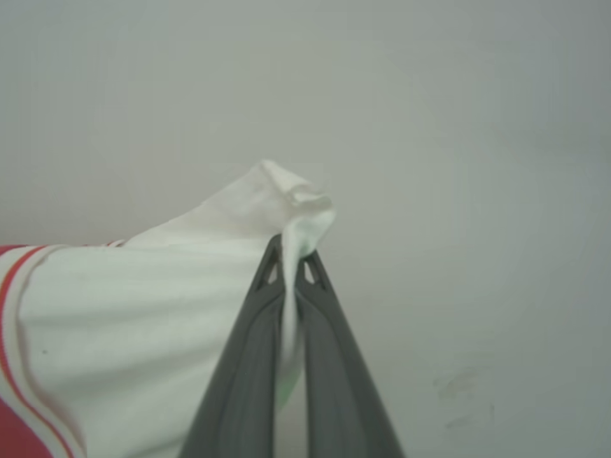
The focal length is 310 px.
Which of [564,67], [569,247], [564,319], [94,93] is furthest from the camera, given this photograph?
[564,319]

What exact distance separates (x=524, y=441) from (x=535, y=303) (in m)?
0.291

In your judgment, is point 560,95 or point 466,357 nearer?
point 560,95

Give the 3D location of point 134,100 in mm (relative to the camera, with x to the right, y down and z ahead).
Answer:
(-168, -127, 292)

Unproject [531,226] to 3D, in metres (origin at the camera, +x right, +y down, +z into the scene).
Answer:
(0.276, -0.003, 0.387)

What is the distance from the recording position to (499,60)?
319 mm

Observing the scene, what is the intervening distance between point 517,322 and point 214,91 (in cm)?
49.7

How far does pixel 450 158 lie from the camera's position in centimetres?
34.3

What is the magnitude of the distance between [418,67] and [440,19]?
0.159ft

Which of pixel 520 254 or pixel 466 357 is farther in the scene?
pixel 466 357

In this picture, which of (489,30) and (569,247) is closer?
(489,30)

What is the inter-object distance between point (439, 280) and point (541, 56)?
0.272 metres

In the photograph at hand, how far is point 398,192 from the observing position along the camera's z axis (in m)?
0.357

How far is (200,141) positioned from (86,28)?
141 millimetres

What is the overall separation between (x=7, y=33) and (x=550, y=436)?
0.931 metres

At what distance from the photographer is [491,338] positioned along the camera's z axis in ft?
1.487

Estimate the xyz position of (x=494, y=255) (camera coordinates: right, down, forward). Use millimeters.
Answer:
(242, 34, 406)

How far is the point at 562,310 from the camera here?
1.434ft

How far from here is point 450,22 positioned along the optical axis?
0.304 metres

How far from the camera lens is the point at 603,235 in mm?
383

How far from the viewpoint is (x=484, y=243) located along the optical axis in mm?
399

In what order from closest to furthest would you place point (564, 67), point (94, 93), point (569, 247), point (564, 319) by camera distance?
point (94, 93) → point (564, 67) → point (569, 247) → point (564, 319)

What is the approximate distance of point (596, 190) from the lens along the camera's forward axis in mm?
367
